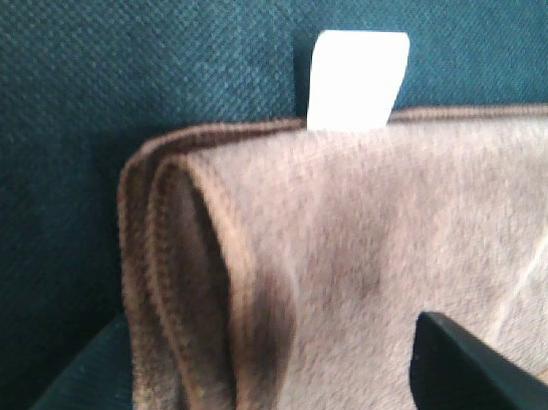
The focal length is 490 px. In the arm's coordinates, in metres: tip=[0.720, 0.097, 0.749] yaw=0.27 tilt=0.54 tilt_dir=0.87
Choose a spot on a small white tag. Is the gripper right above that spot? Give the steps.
Small white tag: at (350, 94)
Going straight down, the gripper lands at: (238, 328)
Error right in the image ≈ 0.034 m
Error up in the image ≈ 0.067 m
Image right, in the arm's axes = (cos(yaw), sin(yaw)) = (cos(0.27), sin(0.27)) = (0.964, 0.267)
Image up, in the arm's axes = (-sin(yaw), cos(yaw)) = (-0.267, 0.964)
Move = error right × image right + error up × image up = 0.034 × (0.964, 0.267) + 0.067 × (-0.267, 0.964) = (0.015, 0.074) m
Target = tip + move = (0.720, 0.097) + (0.015, 0.074) = (0.735, 0.171) m
Distance to move = √(0.015² + 0.074²) = 0.076 m
Lined up (within 0.02 m)? 0.076 ≥ 0.02, so no
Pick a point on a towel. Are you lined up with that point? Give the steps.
Towel: at (399, 218)
Going straight down, the gripper lands at: (238, 328)
Error right in the image ≈ 0.053 m
Error up in the image ≈ 0.031 m
Image right, in the arm's axes = (cos(yaw), sin(yaw)) = (cos(0.27), sin(0.27)) = (0.964, 0.267)
Image up, in the arm's axes = (-sin(yaw), cos(yaw)) = (-0.267, 0.964)
Move = error right × image right + error up × image up = 0.053 × (0.964, 0.267) + 0.031 × (-0.267, 0.964) = (0.043, 0.044) m
Target = tip + move = (0.720, 0.097) + (0.043, 0.044) = (0.763, 0.141) m
Distance to move = √(0.043² + 0.044²) = 0.062 m
Lined up (within 0.02 m)? 0.062 ≥ 0.02, so no
